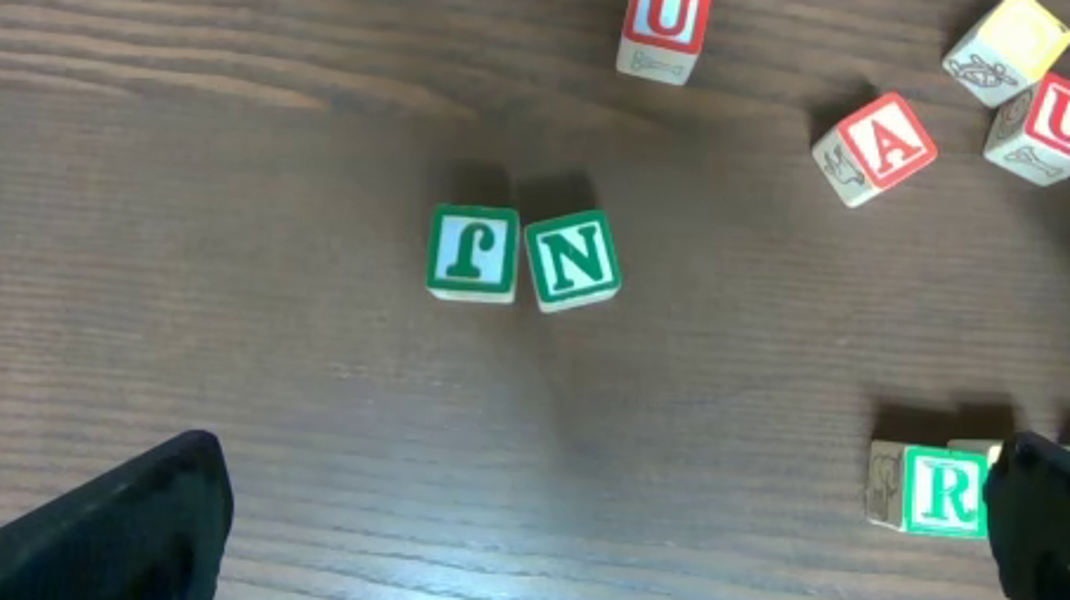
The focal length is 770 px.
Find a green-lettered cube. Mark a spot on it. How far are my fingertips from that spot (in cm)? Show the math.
Where the fingertips would meet: pixel (593, 478), depth ≈ 9.5 cm
Green-lettered cube: pixel (471, 249), depth ≈ 26.7 cm
Ahead = object depth − fingertip depth = 26.7 − 9.5 = 17.2 cm
Right of the fingertips ≈ -4.4 cm
Down from the fingertips ≈ -1.9 cm
Total distance = √(ahead² + right² + down²) = √(17.2² + (-4.4)² + (-1.9)²) = 17.9 cm
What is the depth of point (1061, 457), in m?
0.083
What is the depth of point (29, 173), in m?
0.293
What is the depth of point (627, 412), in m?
0.288
